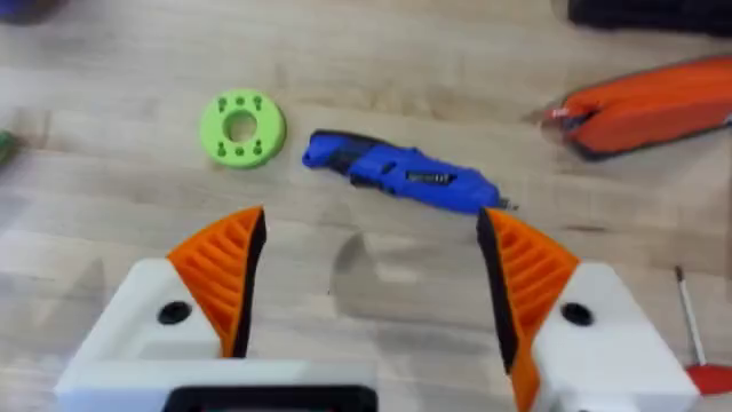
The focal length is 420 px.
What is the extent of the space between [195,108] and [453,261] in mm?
334

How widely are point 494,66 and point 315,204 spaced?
0.257 metres

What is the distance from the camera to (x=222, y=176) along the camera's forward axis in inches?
18.09

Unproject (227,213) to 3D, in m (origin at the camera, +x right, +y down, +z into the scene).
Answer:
(-0.156, 0.015, 0.453)

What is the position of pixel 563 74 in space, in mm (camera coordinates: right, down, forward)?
(219, -142, 475)

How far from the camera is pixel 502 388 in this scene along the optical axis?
0.423 m

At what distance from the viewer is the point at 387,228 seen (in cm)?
44.9

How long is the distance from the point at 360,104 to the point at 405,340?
26.0cm

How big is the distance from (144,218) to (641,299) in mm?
533

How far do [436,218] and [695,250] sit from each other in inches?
10.84

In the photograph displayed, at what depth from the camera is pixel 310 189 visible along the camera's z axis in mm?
456

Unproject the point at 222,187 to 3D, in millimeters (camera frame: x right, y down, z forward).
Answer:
(-162, -14, 457)

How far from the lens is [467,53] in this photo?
1.576ft

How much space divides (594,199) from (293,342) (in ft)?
1.161

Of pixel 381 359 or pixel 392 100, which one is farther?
pixel 392 100

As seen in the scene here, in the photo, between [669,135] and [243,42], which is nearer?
[669,135]

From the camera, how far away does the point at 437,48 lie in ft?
1.580

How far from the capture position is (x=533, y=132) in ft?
1.523

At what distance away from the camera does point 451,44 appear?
1.583ft

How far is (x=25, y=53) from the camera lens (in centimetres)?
48.5
